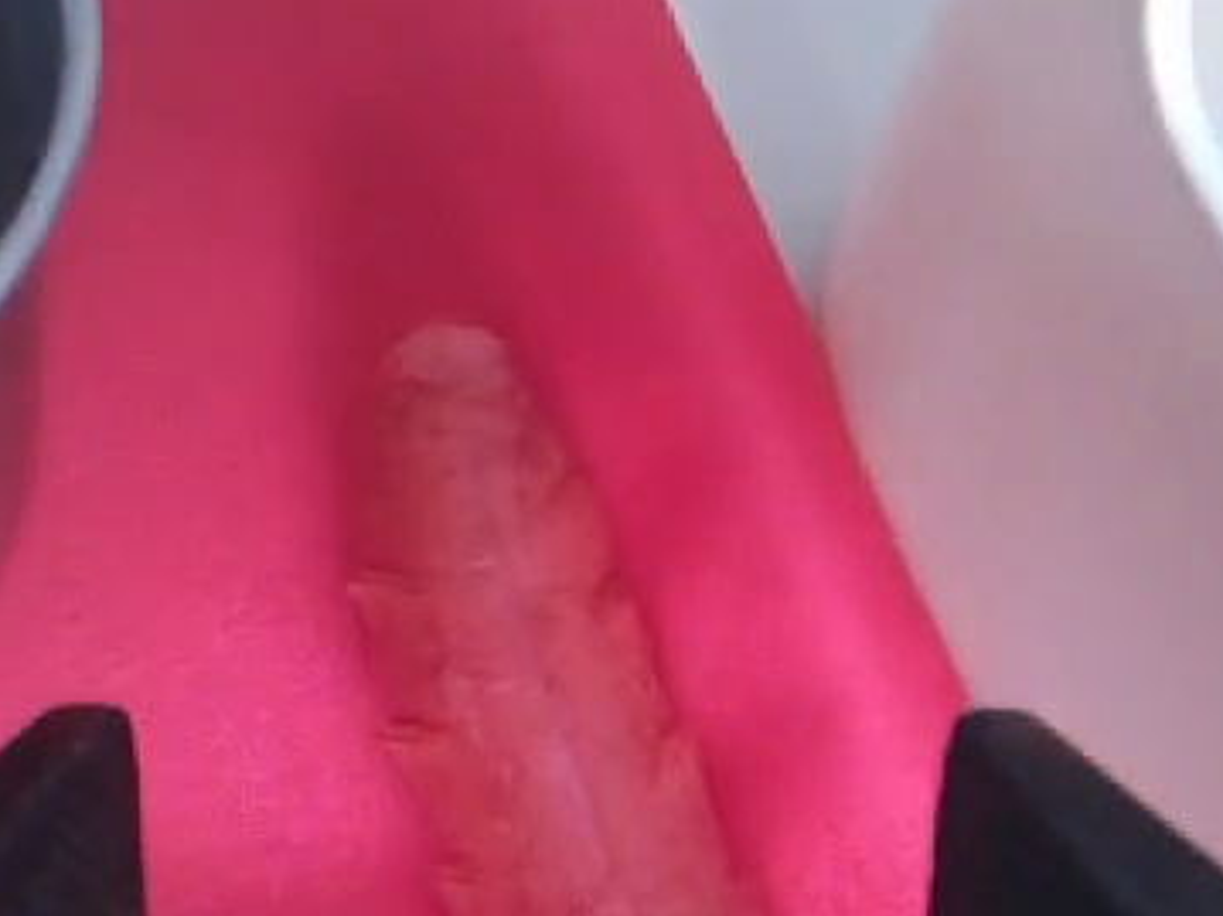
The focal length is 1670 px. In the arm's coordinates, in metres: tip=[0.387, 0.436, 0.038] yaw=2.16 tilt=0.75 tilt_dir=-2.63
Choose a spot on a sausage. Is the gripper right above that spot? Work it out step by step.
Sausage: at (574, 907)
Spot straight below the gripper: (497, 894)
Gap right in the picture ≈ 0.007 m
Gap up in the picture ≈ -0.002 m
Picture right, in the arm's axes = (cos(yaw), sin(yaw)) = (cos(2.16), sin(2.16)) = (-0.556, 0.831)
Picture up, in the arm's axes = (-sin(yaw), cos(yaw)) = (-0.831, -0.556)
Move = gap right × picture right + gap up × picture up = 0.007 × (-0.556, 0.831) + (-0.002) × (-0.831, -0.556) = (-0.002, 0.007) m
Goal = tip + move = (0.387, 0.436) + (-0.002, 0.007) = (0.385, 0.443) m
Distance to move = √((-0.002)² + 0.007²) = 0.007 m
Lined up (within 0.02 m)? 0.007 < 0.02, so yes
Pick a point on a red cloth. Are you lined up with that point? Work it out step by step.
Red cloth: at (304, 22)
Spot straight below the gripper: (497, 894)
Gap right in the picture ≈ -0.025 m
Gap up in the picture ≈ 0.107 m
Picture right, in the arm's axes = (cos(yaw), sin(yaw)) = (cos(2.16), sin(2.16)) = (-0.556, 0.831)
Picture up, in the arm's axes = (-sin(yaw), cos(yaw)) = (-0.831, -0.556)
Move = gap right × picture right + gap up × picture up = -0.025 × (-0.556, 0.831) + 0.107 × (-0.831, -0.556) = (-0.075, -0.080) m
Goal = tip + move = (0.387, 0.436) + (-0.075, -0.080) = (0.312, 0.356) m
Distance to move = √((-0.075)² + (-0.080)²) = 0.110 m
Lined up (within 0.02 m)? 0.110 ≥ 0.02, so no
